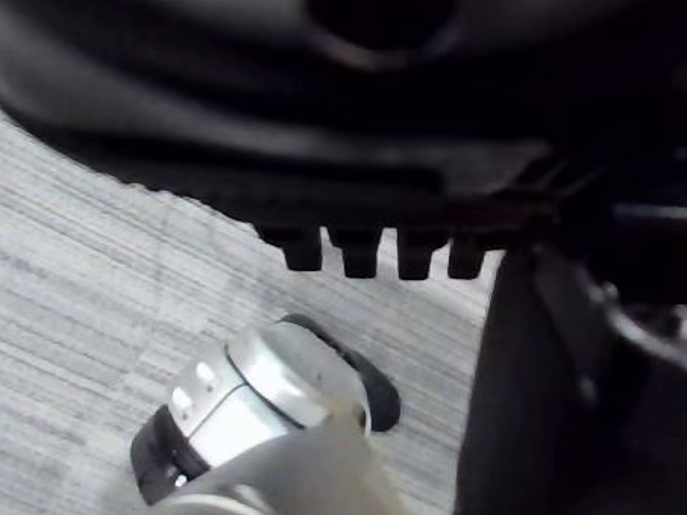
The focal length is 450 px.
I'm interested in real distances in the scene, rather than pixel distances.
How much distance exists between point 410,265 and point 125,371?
0.533 m

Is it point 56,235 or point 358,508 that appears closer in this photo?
point 358,508

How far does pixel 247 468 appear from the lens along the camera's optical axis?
12.7cm

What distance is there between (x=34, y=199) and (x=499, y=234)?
623 mm

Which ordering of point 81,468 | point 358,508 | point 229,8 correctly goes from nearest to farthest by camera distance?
point 229,8, point 358,508, point 81,468

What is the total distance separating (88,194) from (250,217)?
0.578 meters

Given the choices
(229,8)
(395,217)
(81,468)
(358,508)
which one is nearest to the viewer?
(229,8)

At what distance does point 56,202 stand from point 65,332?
0.152 meters

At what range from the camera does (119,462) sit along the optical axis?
21.96 inches

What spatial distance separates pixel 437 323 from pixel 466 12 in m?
0.618

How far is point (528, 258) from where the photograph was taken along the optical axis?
66 millimetres

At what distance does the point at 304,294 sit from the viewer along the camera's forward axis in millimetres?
604

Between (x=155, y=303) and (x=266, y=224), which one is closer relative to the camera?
(x=266, y=224)

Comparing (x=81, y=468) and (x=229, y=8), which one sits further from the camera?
(x=81, y=468)

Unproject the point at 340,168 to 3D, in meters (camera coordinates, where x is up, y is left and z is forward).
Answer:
(0.011, 0.000, 0.058)

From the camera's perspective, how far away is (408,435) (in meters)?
0.617

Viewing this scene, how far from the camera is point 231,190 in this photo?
0.067m

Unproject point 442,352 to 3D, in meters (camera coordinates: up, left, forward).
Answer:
(-0.138, -0.142, 0.635)

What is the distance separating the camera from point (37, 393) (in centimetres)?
55.5

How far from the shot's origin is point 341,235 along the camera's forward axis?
11.7cm

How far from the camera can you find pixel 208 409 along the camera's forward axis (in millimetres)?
225

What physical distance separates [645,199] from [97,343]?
61.6 centimetres

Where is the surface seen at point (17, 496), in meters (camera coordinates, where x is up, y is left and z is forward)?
(-0.274, 0.371, 0.543)
